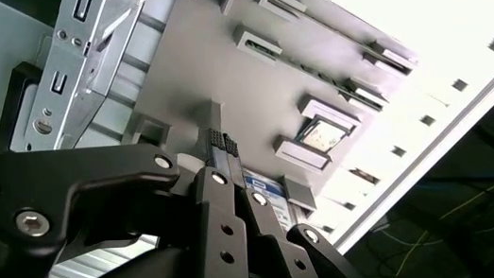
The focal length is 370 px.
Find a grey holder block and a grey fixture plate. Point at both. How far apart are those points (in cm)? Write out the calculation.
Grey holder block: pixel (265, 50), depth ≈ 31.5 cm
Grey fixture plate: pixel (198, 65), depth ≈ 33.9 cm
Offset in the image plane ≈ 5.7 cm
Depth offset = 33.9 - 31.5 = 2.4 cm
Straight-line distance = √(offset in the image plane² + depth offset²) = √(5.7² + 2.4²) = 6.2 cm
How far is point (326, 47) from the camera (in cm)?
32.6
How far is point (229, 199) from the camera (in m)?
0.121
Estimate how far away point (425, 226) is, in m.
1.399
